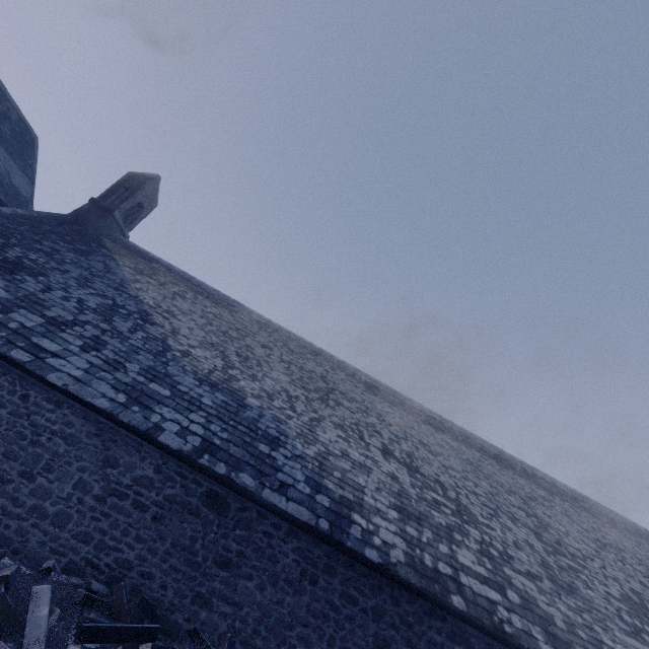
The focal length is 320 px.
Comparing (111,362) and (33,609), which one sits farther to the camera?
(111,362)

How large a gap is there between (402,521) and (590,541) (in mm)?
9395

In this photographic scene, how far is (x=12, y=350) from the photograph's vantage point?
690 centimetres

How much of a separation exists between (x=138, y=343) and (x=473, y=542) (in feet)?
34.7

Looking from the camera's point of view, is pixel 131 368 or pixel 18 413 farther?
pixel 131 368

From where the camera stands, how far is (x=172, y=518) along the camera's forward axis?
6395 millimetres

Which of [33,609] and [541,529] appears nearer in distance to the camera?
[33,609]

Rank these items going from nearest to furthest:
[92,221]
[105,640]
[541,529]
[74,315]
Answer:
[105,640]
[74,315]
[541,529]
[92,221]

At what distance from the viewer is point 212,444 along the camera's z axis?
7.28 m

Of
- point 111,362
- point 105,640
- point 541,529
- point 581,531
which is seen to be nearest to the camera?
point 105,640

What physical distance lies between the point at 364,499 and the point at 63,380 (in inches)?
288

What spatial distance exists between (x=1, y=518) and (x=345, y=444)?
747 centimetres

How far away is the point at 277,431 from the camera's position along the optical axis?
28.5 feet

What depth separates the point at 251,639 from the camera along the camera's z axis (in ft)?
19.4

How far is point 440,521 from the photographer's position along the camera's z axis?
28.5ft

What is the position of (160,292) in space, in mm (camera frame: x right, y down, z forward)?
(-6273, -1224, 12430)

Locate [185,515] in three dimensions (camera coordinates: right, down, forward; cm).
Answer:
(-277, 380, 646)

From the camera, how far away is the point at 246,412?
28.8 ft

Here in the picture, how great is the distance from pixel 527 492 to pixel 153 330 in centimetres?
1541

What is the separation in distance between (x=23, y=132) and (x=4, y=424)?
17.1 m

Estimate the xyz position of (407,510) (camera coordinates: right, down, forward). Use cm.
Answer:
(214, 483, 842)

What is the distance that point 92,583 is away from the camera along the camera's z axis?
5.55 metres

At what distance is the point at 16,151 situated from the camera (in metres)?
15.1
